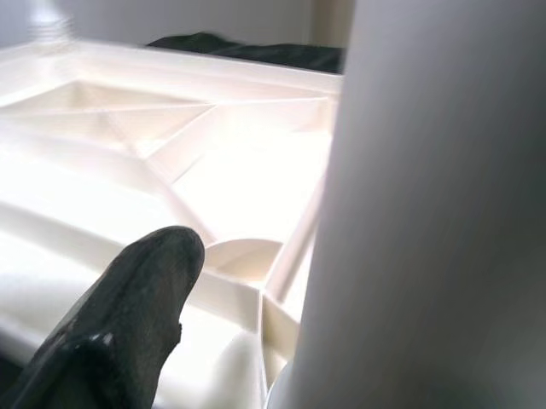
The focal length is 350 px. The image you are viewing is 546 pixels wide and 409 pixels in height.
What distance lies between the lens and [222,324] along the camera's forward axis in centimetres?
12.6

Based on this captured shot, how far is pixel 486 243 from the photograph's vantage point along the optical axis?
0.057m

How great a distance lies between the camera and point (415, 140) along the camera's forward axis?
5.4 cm

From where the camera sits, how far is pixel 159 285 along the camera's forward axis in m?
0.072

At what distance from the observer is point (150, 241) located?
8.0 cm

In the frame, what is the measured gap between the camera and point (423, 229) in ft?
0.191

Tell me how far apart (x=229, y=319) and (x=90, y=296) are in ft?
0.225

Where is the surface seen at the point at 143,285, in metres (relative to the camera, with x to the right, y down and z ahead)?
(-0.025, 0.017, 0.068)

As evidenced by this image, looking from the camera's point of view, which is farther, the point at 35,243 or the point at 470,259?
the point at 35,243

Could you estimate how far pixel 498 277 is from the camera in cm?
5.9

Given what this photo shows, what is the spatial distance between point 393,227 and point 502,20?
0.033 m

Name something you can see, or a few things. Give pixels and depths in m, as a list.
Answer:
- leg (426, 204): 0.057 m

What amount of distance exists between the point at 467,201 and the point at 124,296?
2.45 inches

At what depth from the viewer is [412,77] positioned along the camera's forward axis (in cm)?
5.3

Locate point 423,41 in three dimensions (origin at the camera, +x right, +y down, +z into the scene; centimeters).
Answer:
(2.2, -2.4, 5.1)

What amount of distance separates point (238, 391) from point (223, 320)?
0.97 inches
